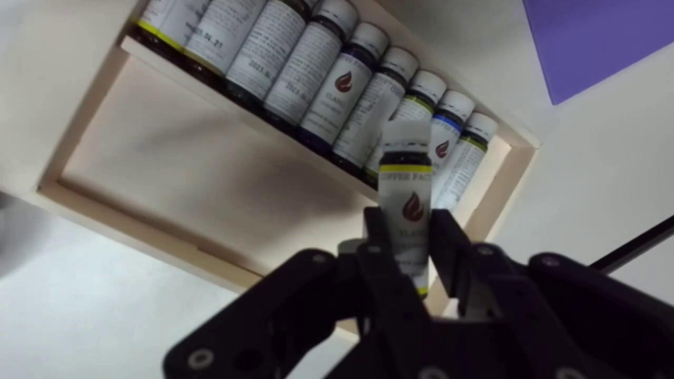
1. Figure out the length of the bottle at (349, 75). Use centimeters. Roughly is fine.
8 cm.
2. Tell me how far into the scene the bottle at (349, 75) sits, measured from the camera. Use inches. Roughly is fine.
9 in.
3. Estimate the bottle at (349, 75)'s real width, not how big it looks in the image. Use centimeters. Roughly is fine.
2 cm.
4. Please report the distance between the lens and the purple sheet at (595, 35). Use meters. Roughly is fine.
0.30 m.
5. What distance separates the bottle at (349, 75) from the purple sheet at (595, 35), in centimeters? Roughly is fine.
21 cm.
